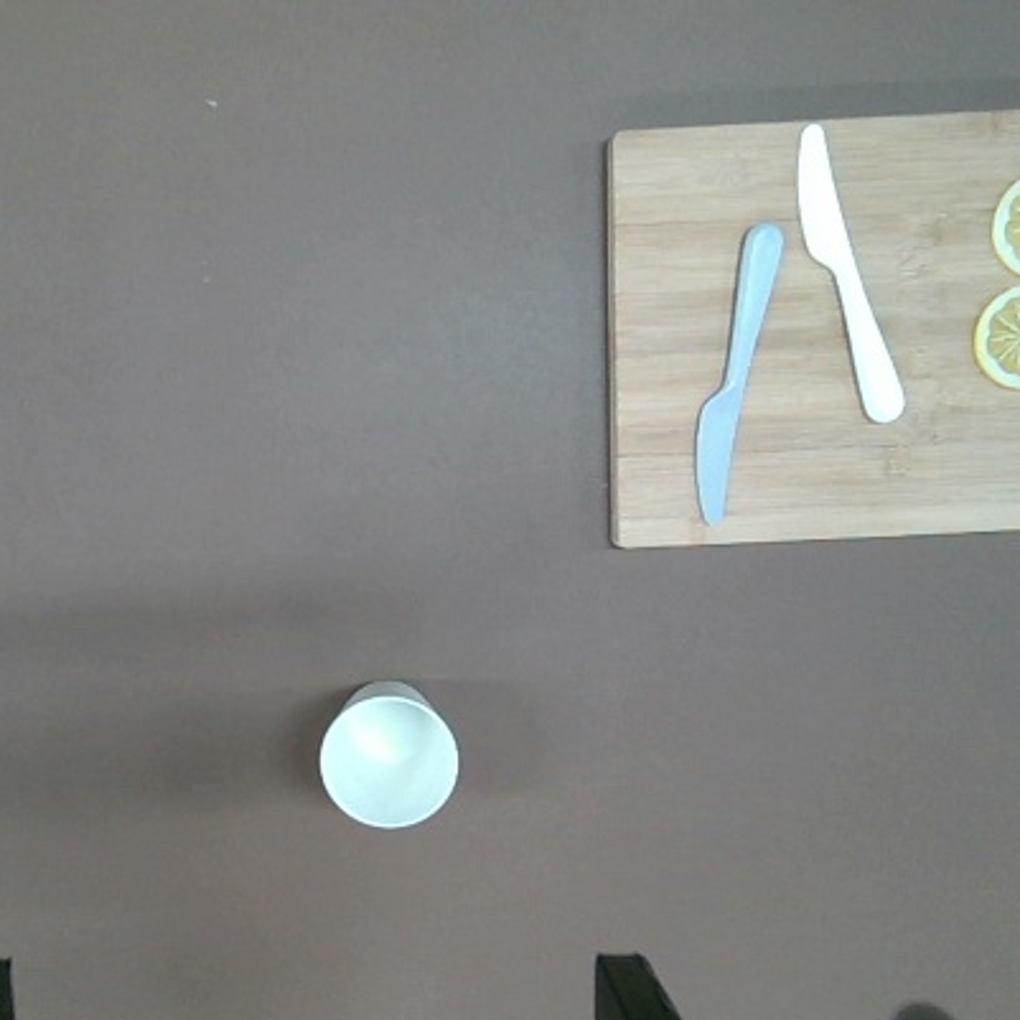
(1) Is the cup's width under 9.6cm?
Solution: Yes.
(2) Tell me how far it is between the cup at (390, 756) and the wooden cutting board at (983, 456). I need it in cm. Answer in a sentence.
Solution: A string stretched from the cup at (390, 756) to the wooden cutting board at (983, 456) would measure 40.4cm.
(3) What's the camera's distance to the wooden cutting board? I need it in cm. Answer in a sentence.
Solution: The camera is separated from the wooden cutting board by 59.4cm.
